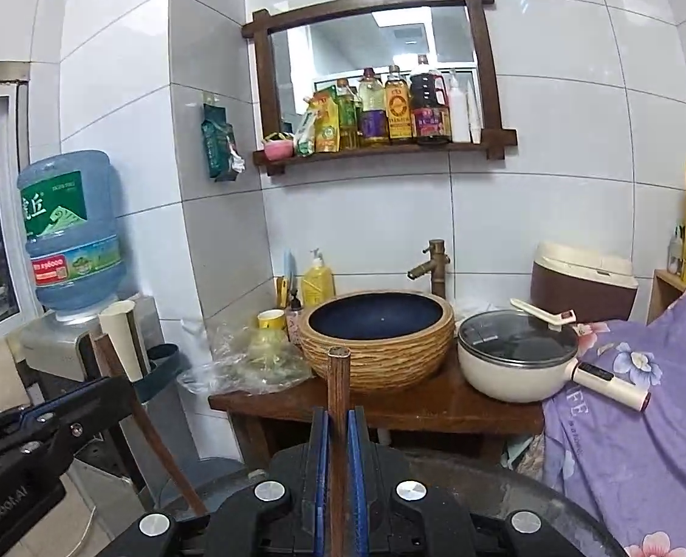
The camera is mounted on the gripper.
> Does the surface at [299, 531] appear closer to the camera than the surface at [285, 138] in this picture?
yes
> The surface at [292, 203] to the surface at [378, 123], how far?
38.4 centimetres
> If you stretched a string from the surface at [299, 531] straight to the surface at [603, 130], how long would it be?
121.3 centimetres
> Can you tell how far the surface at [469, 88] is from the camera?
91.2 centimetres
> Less than 200 centimetres from the camera: is that where the surface at [292, 203] is?
yes
> The surface at [526, 90] is how far from the camera?
89.0 centimetres
> Tell me the distance between the camera and the surface at [378, 123].
94.9 centimetres
